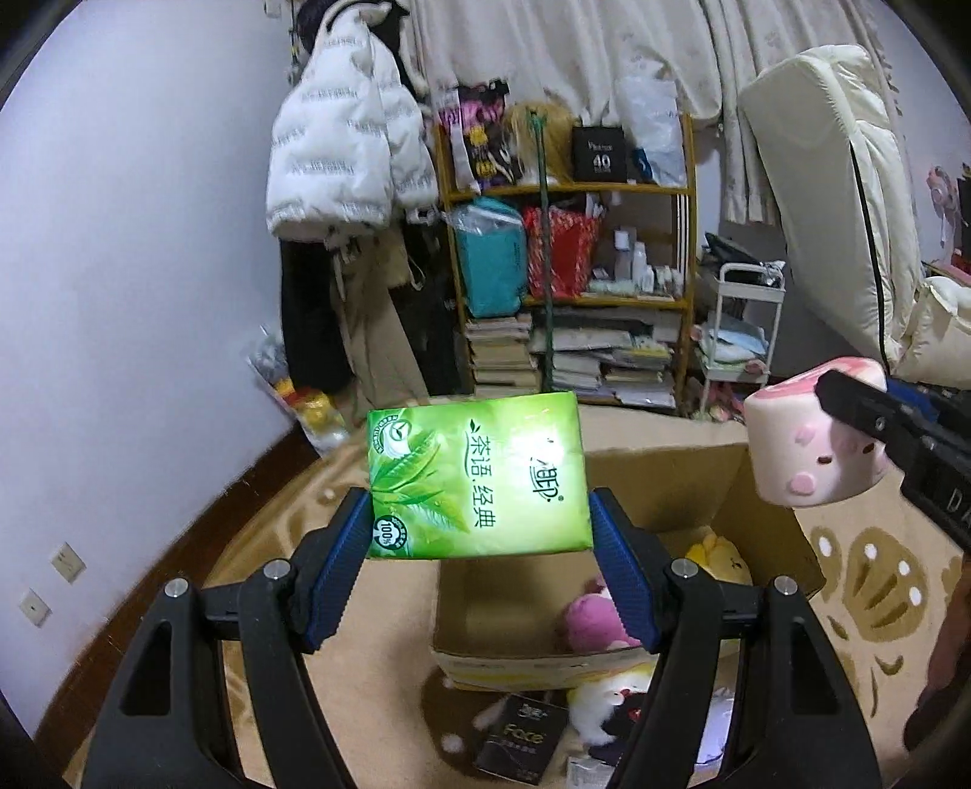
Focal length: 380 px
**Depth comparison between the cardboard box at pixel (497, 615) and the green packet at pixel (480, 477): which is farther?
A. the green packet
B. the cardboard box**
B

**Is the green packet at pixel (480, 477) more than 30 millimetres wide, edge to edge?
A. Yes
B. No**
A

